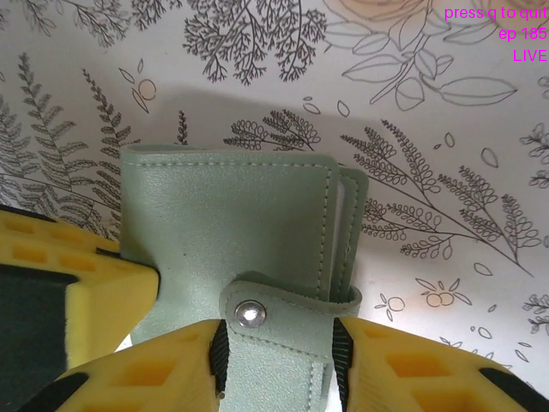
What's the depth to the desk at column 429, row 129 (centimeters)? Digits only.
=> 10.5
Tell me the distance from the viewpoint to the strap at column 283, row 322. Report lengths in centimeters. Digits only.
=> 10.6
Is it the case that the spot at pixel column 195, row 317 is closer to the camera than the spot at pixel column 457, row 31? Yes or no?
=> no
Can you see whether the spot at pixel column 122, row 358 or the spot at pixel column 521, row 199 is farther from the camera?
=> spot at pixel column 521, row 199
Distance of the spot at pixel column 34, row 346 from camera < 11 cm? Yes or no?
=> yes
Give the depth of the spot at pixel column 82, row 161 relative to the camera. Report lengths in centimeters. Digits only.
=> 13.7
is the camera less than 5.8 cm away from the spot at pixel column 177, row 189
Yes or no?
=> no
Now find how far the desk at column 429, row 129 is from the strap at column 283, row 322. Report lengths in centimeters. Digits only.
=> 7.6
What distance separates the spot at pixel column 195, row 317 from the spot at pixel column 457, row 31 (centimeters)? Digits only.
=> 12.3
